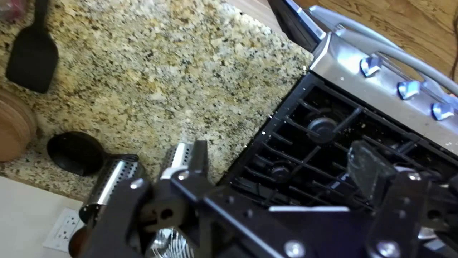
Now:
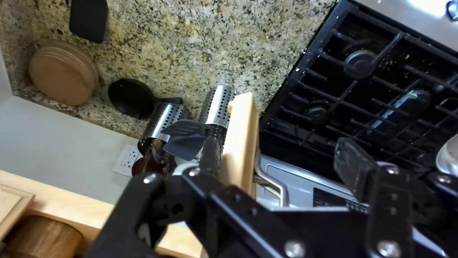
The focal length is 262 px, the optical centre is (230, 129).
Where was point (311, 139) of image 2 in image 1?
[274, 198]
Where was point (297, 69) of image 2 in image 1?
[263, 132]
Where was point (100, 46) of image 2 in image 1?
[43, 95]
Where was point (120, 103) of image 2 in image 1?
[60, 156]
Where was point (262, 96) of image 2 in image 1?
[225, 155]
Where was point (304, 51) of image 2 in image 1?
[270, 115]
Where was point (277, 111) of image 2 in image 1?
[240, 171]
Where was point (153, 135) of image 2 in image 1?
[99, 201]
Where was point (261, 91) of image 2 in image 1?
[225, 150]
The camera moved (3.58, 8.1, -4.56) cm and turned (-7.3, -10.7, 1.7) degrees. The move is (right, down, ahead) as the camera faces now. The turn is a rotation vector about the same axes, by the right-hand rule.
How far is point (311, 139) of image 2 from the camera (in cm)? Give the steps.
Same point in image 1: (274, 198)
Lens distortion: small
Without the rotation = (274, 198) rotated by (7.3, 10.7, -1.7) degrees = (326, 164)
Disparity in y = 164 - 139 = 25 px
Pixels from centre = 164 - 129 = 35 px
Depth = (focal length × move down - pixels from centre × move ahead) / disparity = (262 × 8.1 - 35 × (-4.56)) / 25 = (2122.2 - (-159.6)) / 25 = 2281.8 / 25 = 91.3 cm
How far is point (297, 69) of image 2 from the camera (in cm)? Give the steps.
Same point in image 1: (263, 132)
Lens distortion: small
Without the rotation = (263, 132) rotated by (7.3, 10.7, -1.7) degrees = (315, 96)
Disparity in y = 96 - 69 = 27 px
Pixels from centre = 96 - 129 = -33 px
Depth = (focal length × move down - pixels from centre × move ahead) / disparity = (262 × 8.1 - (-33) × (-4.56)) / 27 = (2122.2 - 150.48) / 27 = 1971.72 / 27 = 73.0 cm
